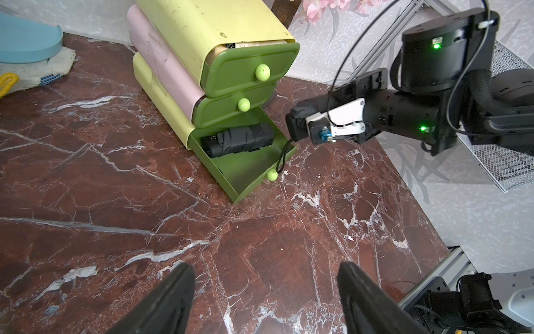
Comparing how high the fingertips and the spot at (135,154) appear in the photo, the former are lower.
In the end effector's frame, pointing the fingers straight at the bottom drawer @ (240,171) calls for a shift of 2 inches to the left and 4 inches down.
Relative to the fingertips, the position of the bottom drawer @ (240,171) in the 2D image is higher.
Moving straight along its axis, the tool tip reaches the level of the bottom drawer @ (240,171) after 12 inches.
